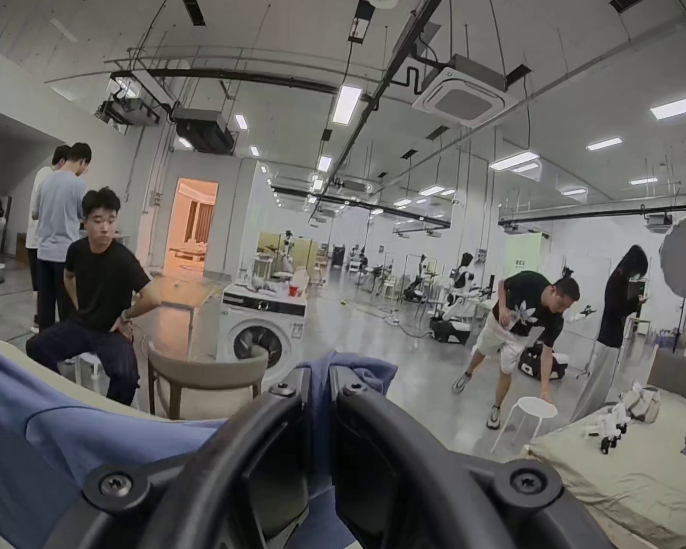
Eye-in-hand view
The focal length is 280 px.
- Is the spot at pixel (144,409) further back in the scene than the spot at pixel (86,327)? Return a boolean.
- True
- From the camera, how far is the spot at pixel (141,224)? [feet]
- Approximately 17.3 feet.
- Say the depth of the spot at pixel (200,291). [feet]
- Approximately 6.9 feet.
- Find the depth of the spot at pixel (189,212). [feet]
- Approximately 20.7 feet.
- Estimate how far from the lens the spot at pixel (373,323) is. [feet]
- Approximately 17.3 feet.
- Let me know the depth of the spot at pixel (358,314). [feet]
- Approximately 19.1 feet.
